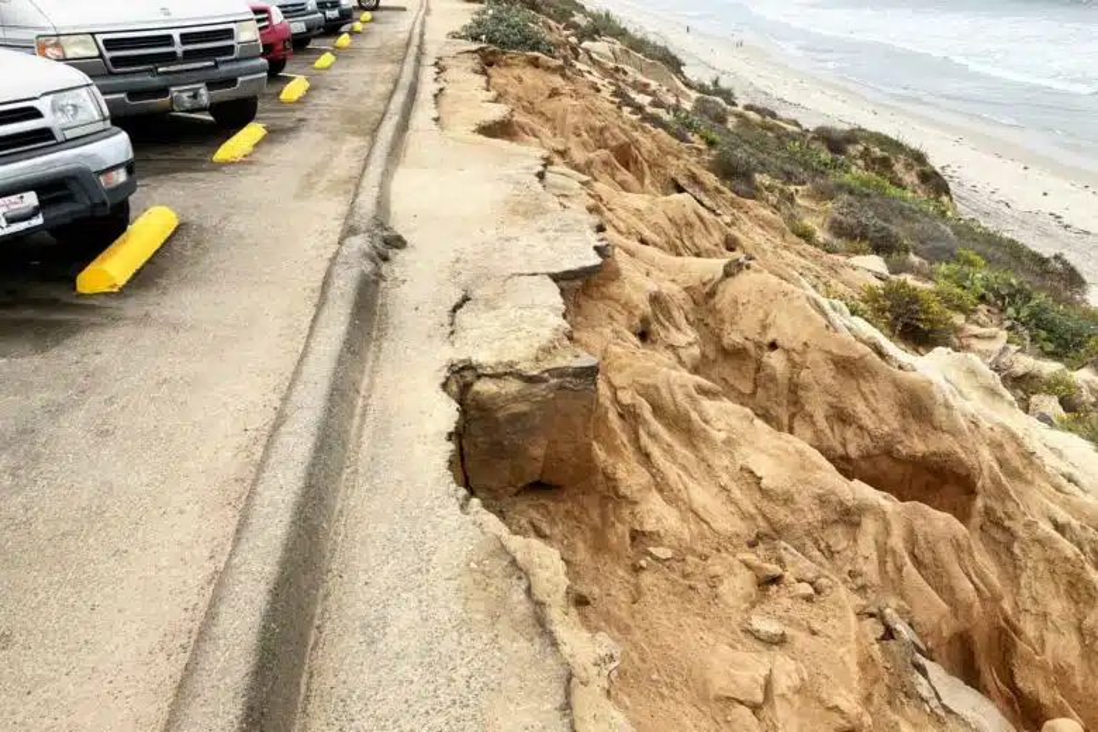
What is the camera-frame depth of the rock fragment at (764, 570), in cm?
420.3
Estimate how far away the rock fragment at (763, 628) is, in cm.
381.2
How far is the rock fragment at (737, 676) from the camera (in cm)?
348.2
